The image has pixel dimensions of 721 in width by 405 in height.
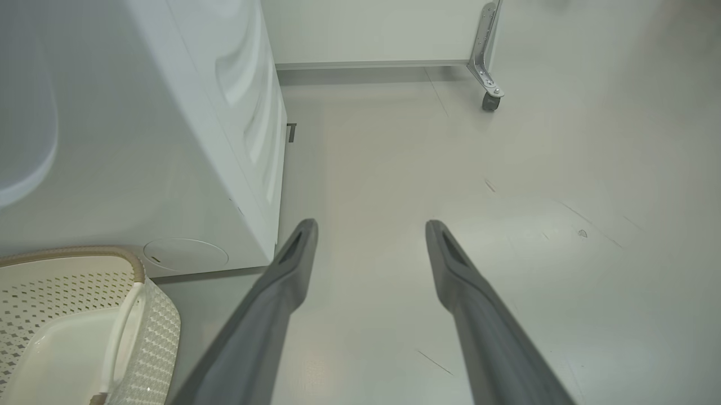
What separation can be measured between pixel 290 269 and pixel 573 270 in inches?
22.32

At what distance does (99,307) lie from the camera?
1.368ft

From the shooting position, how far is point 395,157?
66.7cm

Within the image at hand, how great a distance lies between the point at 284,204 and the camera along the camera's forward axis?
57.2cm

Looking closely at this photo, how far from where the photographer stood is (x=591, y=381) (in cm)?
36.3

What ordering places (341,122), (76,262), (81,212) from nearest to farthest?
(81,212) < (76,262) < (341,122)

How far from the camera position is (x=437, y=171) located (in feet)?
2.082

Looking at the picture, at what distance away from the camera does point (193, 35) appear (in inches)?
9.57

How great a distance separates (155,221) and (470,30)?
902 mm

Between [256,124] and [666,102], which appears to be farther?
[666,102]

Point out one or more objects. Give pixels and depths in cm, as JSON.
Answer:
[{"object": "caster", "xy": [489, 100], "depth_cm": 78.1}]

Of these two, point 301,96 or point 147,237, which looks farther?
point 301,96

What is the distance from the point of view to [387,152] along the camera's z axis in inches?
26.67

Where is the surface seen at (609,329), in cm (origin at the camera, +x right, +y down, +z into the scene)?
(38.3, 19.4, 40.6)

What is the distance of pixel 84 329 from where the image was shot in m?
0.410

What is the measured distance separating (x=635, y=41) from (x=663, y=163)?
947 mm

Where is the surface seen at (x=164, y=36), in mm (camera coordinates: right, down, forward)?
(-143, -122, 197)

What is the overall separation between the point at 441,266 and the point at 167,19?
0.259 metres
